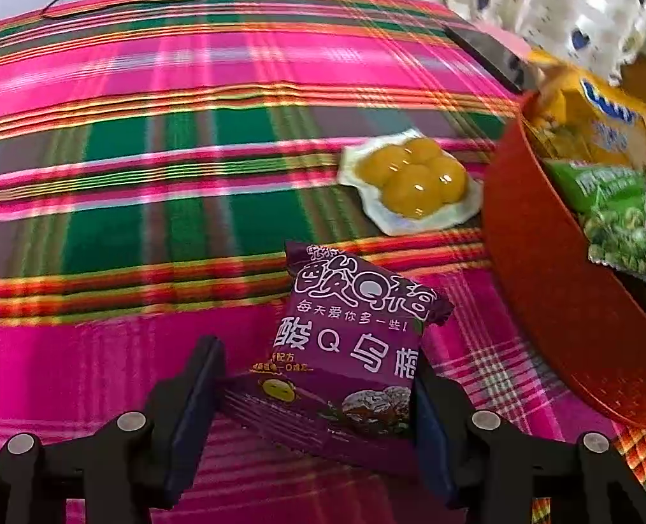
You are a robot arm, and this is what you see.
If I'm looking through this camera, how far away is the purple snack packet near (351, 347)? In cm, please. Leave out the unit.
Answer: 9.8
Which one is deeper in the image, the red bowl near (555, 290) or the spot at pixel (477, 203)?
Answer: spot at pixel (477, 203)
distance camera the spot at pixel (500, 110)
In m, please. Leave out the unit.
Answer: 0.291
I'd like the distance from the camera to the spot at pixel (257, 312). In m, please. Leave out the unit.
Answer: 0.144
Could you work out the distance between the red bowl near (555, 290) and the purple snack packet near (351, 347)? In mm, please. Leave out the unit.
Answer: 94
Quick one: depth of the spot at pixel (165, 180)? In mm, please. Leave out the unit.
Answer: 178
